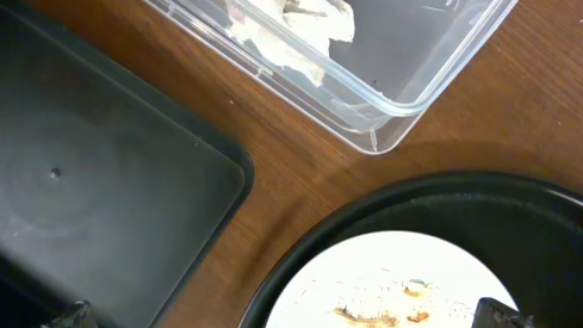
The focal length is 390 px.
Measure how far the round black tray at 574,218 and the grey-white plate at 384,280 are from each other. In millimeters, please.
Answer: 150 millimeters.
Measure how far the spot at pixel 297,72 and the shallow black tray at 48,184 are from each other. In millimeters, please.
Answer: 205 millimeters.
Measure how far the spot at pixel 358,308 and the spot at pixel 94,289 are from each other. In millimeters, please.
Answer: 193 millimeters.
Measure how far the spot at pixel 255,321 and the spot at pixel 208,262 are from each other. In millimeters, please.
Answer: 55 millimeters.
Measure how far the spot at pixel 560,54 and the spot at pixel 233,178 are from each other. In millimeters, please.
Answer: 279 millimeters.
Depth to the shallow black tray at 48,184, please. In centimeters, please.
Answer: 29 centimeters.
